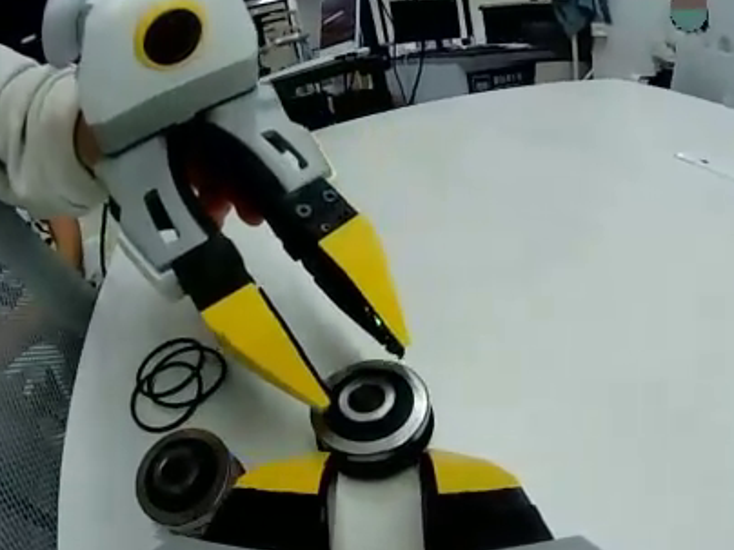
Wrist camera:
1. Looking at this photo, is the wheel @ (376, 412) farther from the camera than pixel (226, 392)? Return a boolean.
False
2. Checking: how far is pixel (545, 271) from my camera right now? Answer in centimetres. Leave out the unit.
19.5
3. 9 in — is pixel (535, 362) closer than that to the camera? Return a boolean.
True
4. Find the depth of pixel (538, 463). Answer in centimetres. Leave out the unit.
11.0
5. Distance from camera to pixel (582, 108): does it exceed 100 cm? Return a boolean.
False
